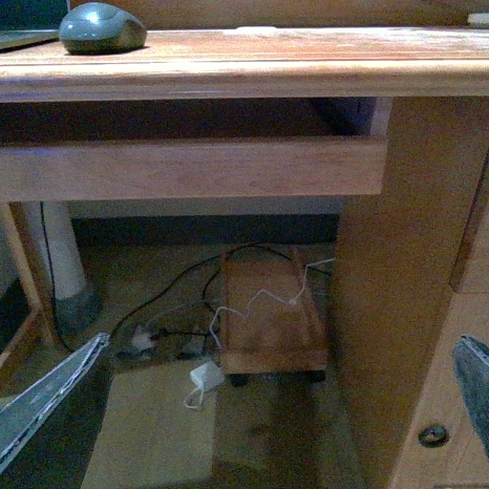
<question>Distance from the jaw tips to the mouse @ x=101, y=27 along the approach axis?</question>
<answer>~0.333 meters</answer>
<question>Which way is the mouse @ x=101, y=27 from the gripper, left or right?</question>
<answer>left</answer>
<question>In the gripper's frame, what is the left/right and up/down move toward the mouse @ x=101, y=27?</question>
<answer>0.134 meters to the left, 0.062 meters up</answer>
